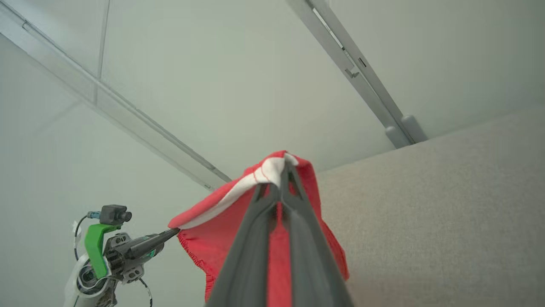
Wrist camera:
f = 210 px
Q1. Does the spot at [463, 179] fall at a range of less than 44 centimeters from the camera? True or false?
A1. True.

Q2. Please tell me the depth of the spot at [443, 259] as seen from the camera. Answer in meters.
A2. 0.249 meters, roughly.

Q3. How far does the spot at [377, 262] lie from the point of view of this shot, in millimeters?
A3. Roughly 310 millimeters from the viewpoint.

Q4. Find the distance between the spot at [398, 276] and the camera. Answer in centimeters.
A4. 27.8 centimeters or so.

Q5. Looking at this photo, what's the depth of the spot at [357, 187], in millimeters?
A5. Maybe 432 millimeters.

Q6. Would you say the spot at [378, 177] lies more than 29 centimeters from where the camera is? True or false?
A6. True.

